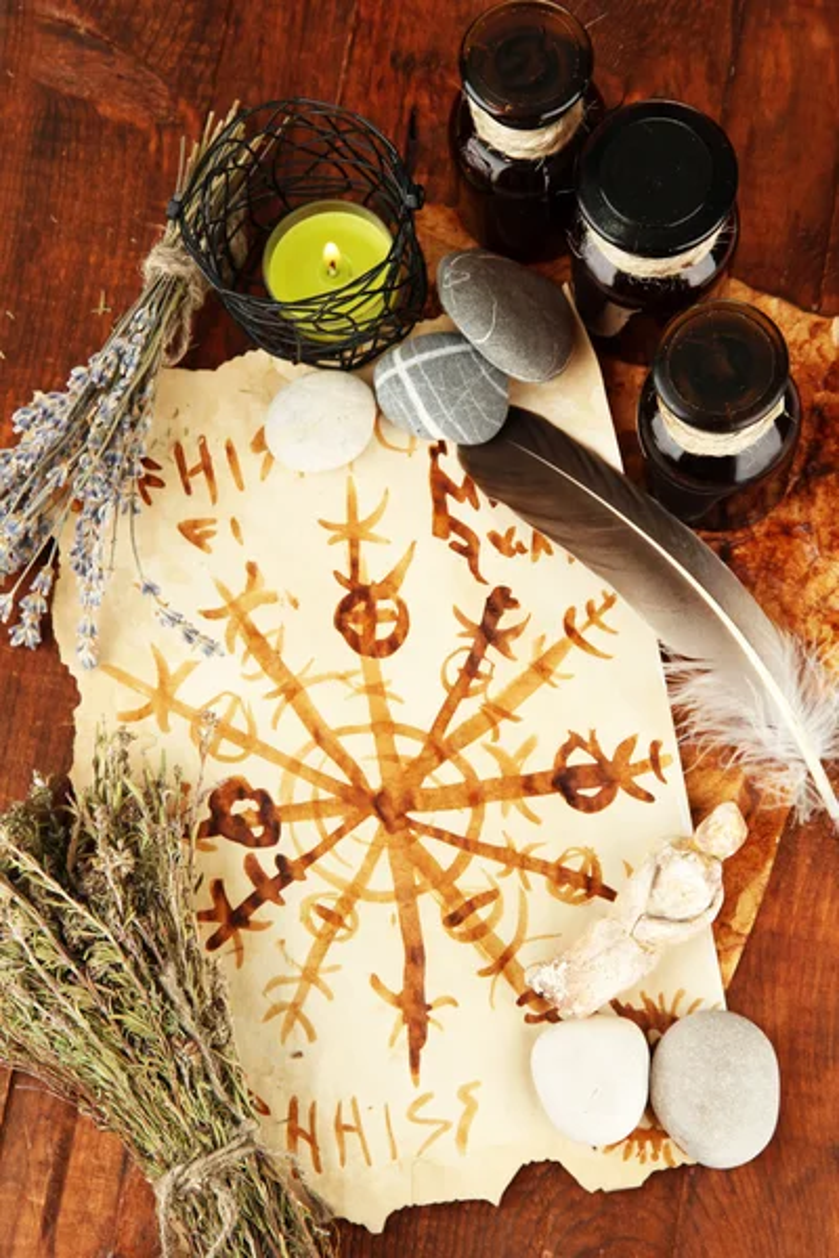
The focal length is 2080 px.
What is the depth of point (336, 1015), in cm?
63.2
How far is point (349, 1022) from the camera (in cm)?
63.1
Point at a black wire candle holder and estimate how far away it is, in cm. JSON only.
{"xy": [282, 187], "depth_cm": 65.3}
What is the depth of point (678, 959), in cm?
62.5
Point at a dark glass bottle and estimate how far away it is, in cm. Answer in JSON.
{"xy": [651, 221], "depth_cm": 57.2}
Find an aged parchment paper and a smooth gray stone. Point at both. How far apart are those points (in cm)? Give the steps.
Aged parchment paper: pixel (395, 781), depth ~ 63.8 cm
Smooth gray stone: pixel (716, 1087), depth ~ 60.8 cm
Difference in the image plane ~ 12.9 cm
Depth difference = 63.8 - 60.8 = 3.0 cm
Distance = sqrt(difference in the image plane**2 + depth difference**2) = sqrt(12.9**2 + 3.0**2) = 13.2 cm
